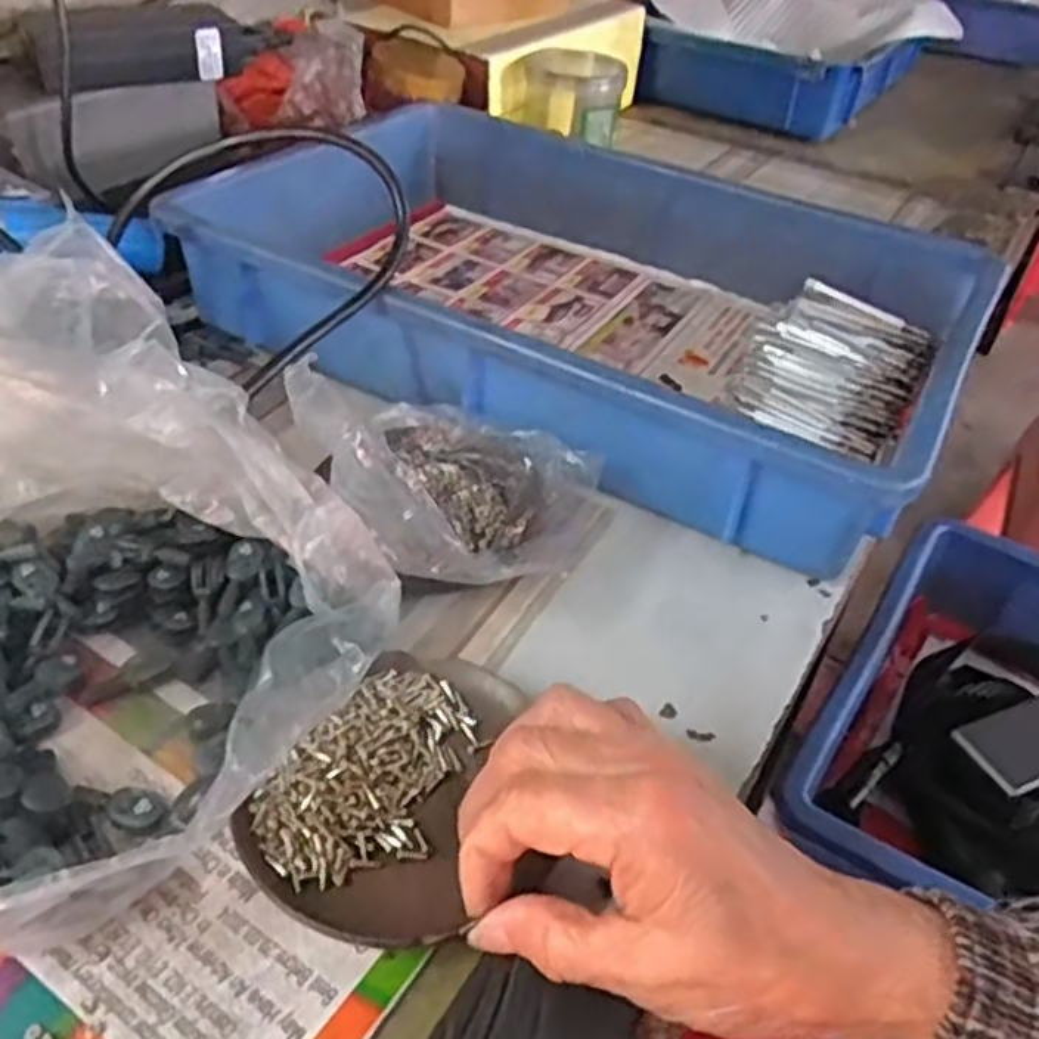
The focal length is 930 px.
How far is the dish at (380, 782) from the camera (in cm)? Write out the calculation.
Edges: (405, 652), (332, 937)
Actual size: about 10.3 cm
Size in the image = sqrt((405 - 332)^2 + (937 - 652)^2) = 294 px
Depth = focal length * actual size / size in the image = 930 * 10.3 / 294 = 32.6 cm
